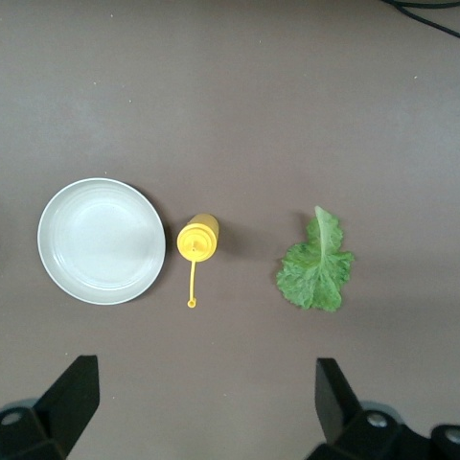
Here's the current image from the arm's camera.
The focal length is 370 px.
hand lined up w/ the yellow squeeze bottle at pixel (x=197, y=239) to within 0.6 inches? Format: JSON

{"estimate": false}

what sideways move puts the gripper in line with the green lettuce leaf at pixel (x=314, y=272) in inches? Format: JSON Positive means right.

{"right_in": 5.5}

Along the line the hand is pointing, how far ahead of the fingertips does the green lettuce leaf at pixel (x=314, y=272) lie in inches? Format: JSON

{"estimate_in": 16.1}

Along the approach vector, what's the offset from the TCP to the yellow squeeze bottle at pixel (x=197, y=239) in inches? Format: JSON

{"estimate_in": 11.0}

